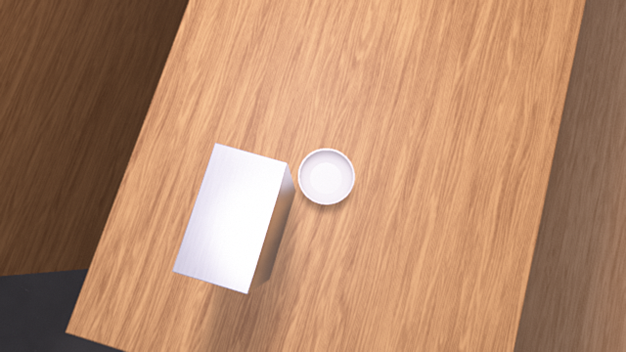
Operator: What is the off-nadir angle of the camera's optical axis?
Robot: 10 degrees
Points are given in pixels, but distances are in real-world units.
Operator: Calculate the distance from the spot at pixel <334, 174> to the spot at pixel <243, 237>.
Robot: 27 centimeters
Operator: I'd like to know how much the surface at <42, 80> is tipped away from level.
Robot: 90 degrees
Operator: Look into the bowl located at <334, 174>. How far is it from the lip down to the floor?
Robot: 2 centimeters
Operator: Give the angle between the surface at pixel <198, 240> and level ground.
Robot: 0 degrees
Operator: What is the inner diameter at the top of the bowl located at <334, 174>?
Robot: 8 centimeters
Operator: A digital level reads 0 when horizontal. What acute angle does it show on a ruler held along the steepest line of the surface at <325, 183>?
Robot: 0 degrees
